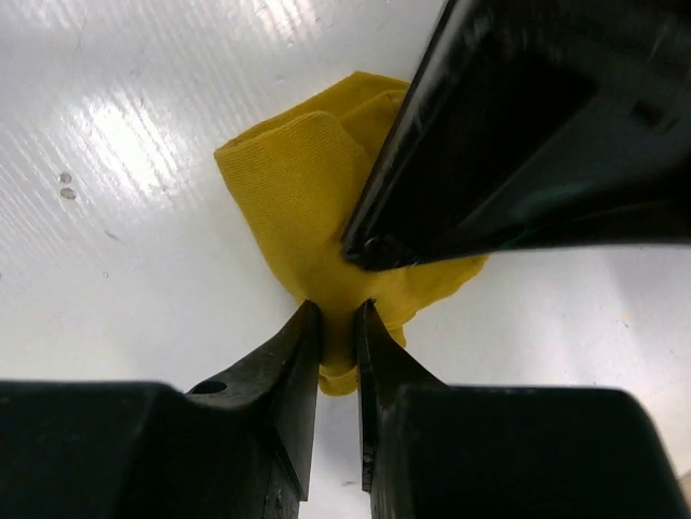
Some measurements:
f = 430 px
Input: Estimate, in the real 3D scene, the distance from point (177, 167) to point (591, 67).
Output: About 129 millimeters.
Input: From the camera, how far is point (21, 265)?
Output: About 147 millimeters.
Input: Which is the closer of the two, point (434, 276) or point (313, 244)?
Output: Point (313, 244).
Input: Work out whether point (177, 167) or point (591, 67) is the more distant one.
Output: Point (177, 167).
